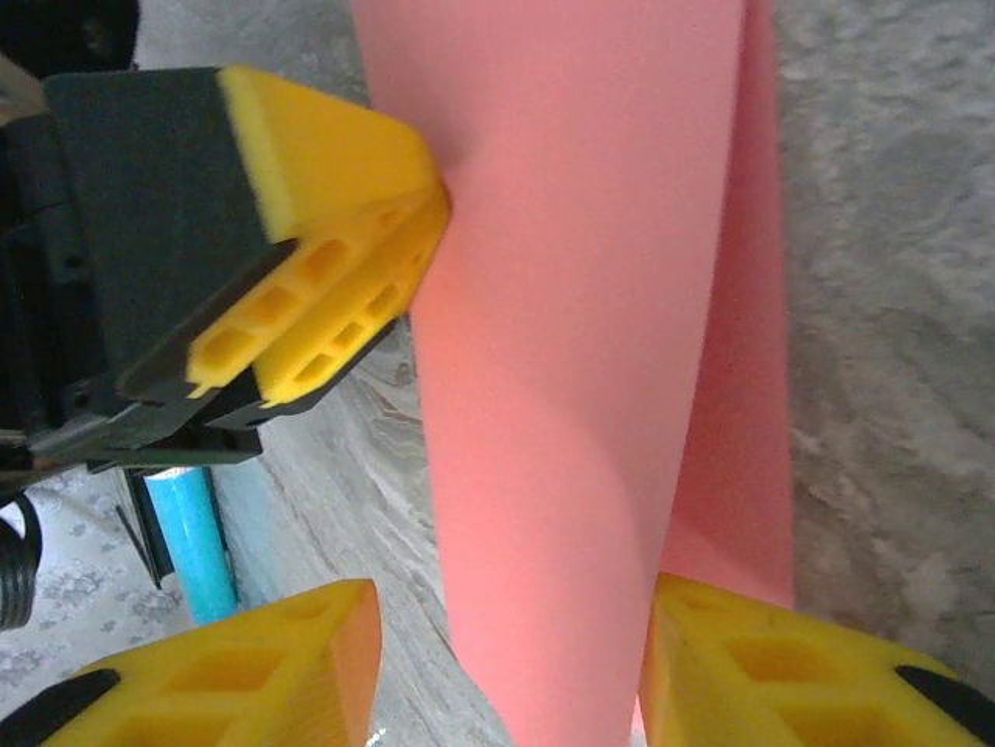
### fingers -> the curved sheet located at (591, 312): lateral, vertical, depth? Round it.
Right 2 cm, up 3 cm and forward 4 cm

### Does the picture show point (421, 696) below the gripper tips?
Yes

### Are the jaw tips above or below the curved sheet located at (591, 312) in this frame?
Below

